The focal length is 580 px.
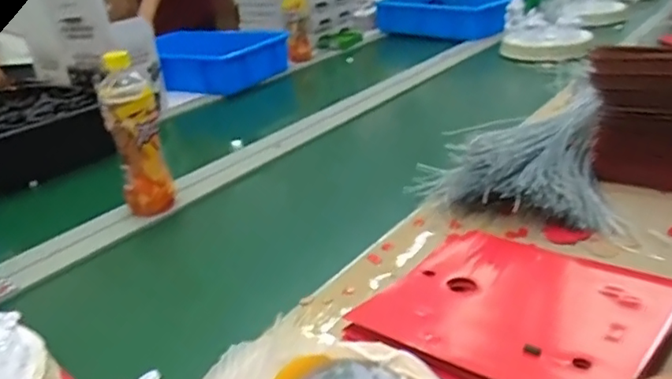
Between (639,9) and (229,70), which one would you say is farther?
(639,9)

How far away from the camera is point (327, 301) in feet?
1.88

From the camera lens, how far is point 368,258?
25.19 inches

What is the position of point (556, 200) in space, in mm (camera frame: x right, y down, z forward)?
(245, 13, 642)

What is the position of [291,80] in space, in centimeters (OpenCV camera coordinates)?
(-10.9, -26.6, 141.5)

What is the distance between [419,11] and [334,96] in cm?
42.9

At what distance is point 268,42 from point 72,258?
34.11 inches

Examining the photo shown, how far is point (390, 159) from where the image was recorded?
1.61 metres

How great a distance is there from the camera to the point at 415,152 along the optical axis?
166.9cm

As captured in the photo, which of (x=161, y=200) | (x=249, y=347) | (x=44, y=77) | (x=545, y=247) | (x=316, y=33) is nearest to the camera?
(x=249, y=347)

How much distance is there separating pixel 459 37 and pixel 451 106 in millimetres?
232

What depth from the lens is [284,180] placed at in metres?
1.26

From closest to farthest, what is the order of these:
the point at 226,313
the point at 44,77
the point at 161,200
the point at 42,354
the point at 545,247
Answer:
the point at 42,354 < the point at 545,247 < the point at 161,200 < the point at 226,313 < the point at 44,77

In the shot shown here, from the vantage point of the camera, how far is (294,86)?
1.43 m

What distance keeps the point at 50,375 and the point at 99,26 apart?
828 mm

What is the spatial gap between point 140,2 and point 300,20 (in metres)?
1.15

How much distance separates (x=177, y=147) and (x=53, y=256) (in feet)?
1.99

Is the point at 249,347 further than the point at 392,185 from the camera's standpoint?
No

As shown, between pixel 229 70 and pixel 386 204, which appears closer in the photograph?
pixel 229 70

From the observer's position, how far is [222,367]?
43.1cm

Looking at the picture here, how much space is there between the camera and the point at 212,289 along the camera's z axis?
1014mm

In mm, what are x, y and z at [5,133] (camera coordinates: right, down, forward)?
(-558, -94, 973)

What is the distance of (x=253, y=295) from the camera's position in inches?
44.18
